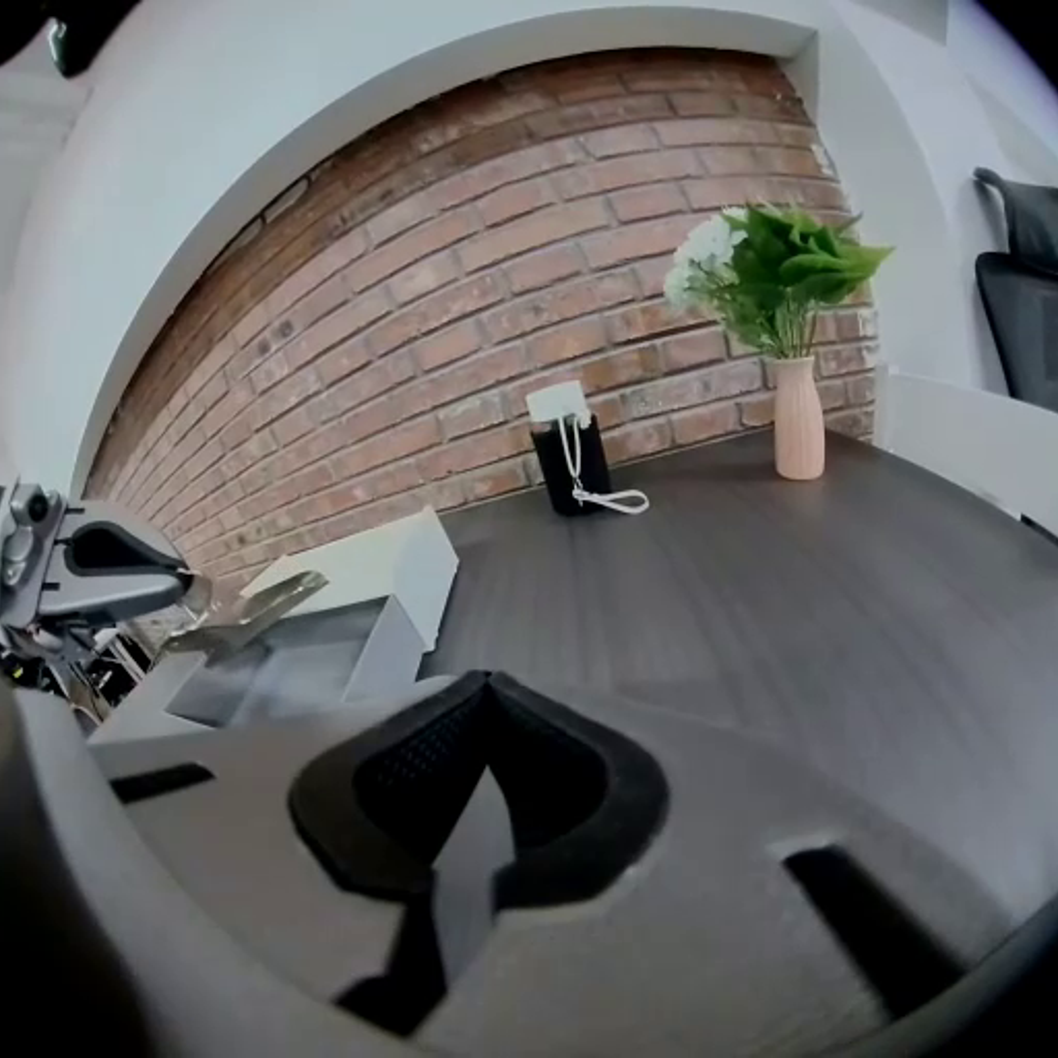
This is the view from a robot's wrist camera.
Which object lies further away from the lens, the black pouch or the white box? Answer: the black pouch
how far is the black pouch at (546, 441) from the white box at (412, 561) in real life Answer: 198 mm
